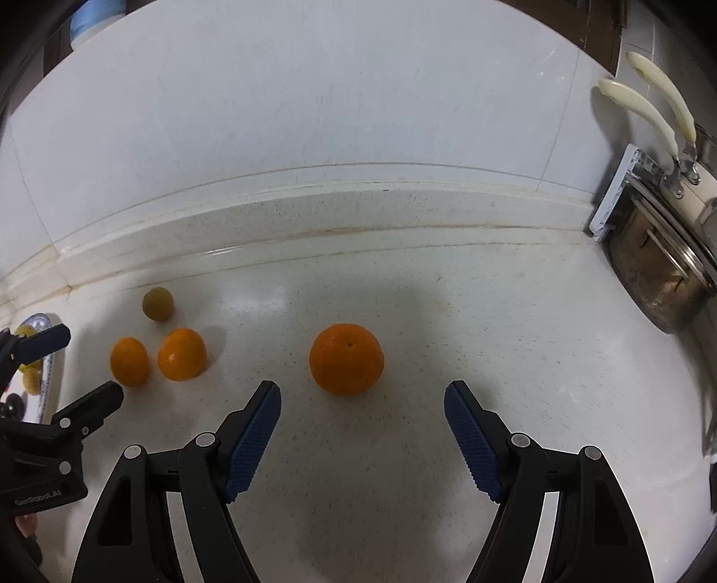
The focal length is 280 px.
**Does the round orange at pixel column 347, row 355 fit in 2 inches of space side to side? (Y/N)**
Y

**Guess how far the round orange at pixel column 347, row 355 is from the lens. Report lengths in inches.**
5.3 inches

